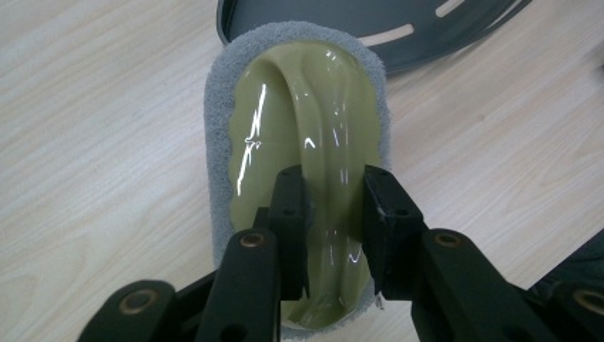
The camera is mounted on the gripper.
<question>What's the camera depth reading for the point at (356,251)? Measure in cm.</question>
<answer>roughly 10.4 cm</answer>
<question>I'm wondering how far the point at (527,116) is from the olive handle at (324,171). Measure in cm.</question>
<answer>roughly 24.5 cm</answer>
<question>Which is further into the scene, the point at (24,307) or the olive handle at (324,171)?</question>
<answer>the point at (24,307)</answer>
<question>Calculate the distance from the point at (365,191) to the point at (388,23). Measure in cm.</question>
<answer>roughly 18.4 cm</answer>
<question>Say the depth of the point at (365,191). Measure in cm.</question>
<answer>roughly 9.5 cm</answer>
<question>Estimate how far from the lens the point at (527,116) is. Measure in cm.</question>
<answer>roughly 25.5 cm</answer>
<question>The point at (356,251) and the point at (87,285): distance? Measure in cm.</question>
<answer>roughly 20.9 cm</answer>
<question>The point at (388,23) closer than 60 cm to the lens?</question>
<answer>yes</answer>
